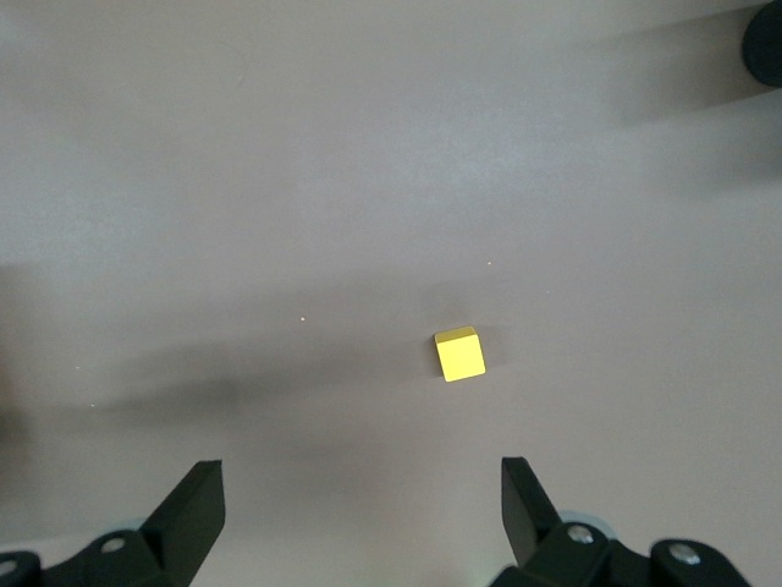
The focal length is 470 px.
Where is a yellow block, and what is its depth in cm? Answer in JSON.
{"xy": [460, 354], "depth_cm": 55.7}
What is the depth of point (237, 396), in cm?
62.4
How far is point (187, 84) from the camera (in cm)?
55.9
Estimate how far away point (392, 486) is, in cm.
64.0
